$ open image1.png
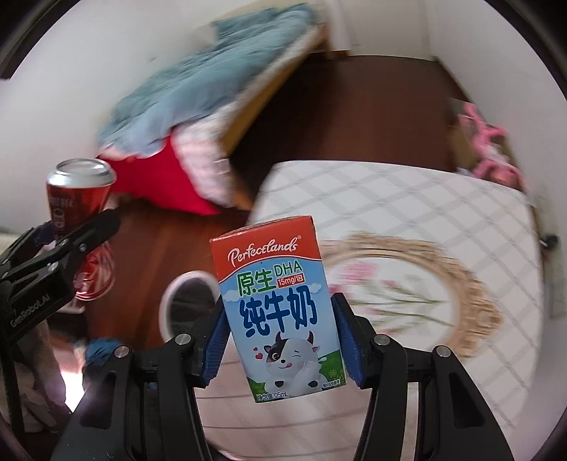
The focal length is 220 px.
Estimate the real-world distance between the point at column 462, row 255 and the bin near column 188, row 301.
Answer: About 71.8 cm.
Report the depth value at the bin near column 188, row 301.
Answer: About 64.9 cm.
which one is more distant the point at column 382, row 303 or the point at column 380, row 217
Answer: The point at column 380, row 217.
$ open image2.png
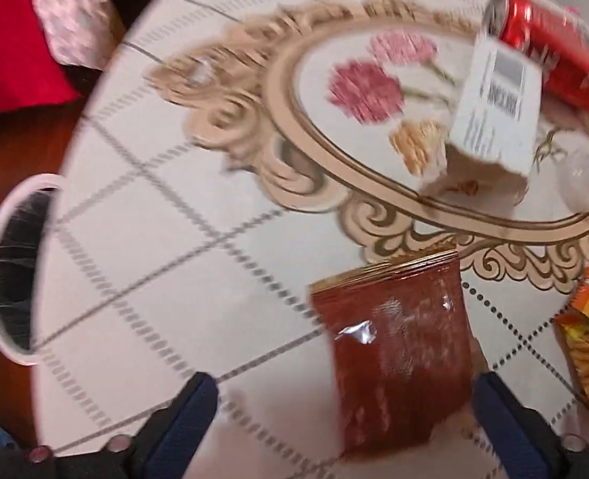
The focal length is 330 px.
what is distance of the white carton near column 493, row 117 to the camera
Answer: About 10.7 cm.
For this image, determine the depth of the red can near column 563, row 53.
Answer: About 11.2 cm.
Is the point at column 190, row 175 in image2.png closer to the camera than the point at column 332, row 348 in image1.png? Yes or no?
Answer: No.
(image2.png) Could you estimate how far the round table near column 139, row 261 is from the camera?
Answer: About 13.2 cm.
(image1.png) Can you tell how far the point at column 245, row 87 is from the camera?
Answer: About 65.3 cm.
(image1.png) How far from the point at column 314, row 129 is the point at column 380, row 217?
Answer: About 99.5 cm.
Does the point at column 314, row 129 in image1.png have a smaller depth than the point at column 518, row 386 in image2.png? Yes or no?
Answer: No.
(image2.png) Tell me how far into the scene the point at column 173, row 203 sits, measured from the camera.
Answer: About 13.8 cm.
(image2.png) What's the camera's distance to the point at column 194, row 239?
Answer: About 13.4 cm.
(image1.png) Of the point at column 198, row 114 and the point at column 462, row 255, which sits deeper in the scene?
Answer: The point at column 198, row 114.
